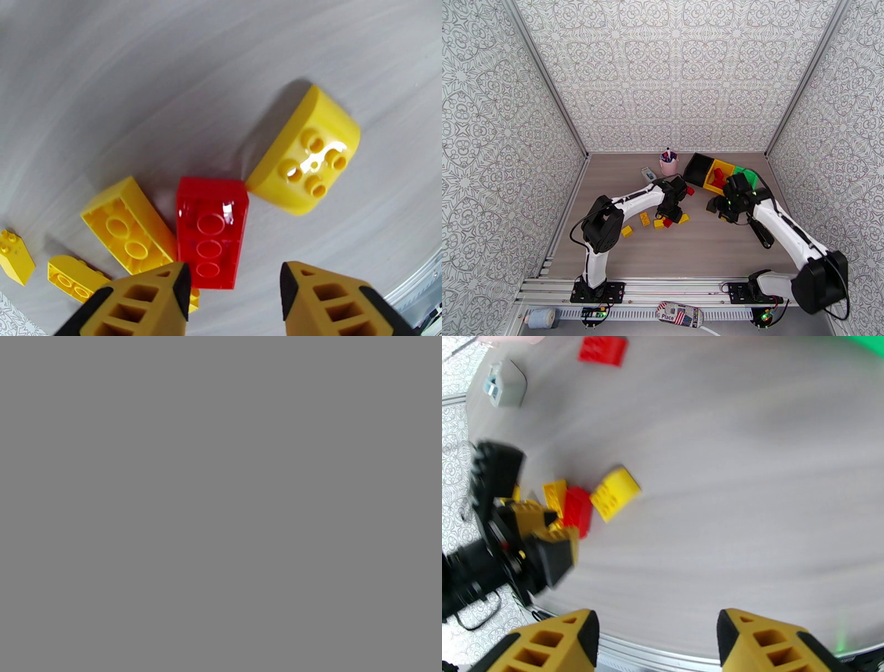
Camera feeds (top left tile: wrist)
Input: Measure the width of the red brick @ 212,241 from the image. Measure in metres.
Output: 0.031 metres
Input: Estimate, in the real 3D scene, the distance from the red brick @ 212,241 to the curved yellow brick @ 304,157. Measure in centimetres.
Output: 5.7 centimetres
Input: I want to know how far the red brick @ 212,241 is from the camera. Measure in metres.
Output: 0.106 metres
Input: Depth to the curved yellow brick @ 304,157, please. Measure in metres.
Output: 0.097 metres
